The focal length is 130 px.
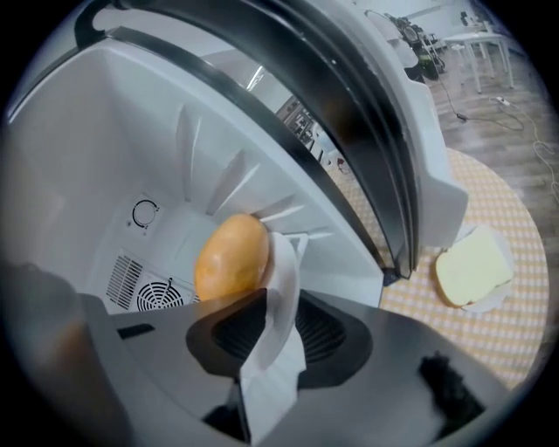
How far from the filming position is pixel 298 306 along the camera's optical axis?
0.09 m

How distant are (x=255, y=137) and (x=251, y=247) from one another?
88 millimetres

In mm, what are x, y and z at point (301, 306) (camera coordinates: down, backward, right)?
(66, -91, 17)

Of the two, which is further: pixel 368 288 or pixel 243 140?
pixel 368 288

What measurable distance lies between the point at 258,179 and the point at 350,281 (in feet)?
0.78

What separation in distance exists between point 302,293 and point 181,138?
14.7 cm

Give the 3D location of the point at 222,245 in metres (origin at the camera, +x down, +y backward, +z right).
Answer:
(0.021, -0.110, -0.051)

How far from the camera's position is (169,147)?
0.08 m

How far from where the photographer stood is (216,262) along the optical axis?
0.10m

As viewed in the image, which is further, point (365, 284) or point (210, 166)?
point (365, 284)

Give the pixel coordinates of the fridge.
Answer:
(157,147)

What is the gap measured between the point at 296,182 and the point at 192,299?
0.27 metres

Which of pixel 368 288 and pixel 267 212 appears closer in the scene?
pixel 267 212

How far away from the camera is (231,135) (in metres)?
0.06

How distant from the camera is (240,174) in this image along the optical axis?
91mm

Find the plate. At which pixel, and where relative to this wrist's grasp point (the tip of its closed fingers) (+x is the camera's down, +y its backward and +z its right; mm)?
(284, 261), offset (-16, -14, 11)

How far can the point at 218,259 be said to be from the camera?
0.10 metres

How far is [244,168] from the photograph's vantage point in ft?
0.28

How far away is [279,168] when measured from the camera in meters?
0.08
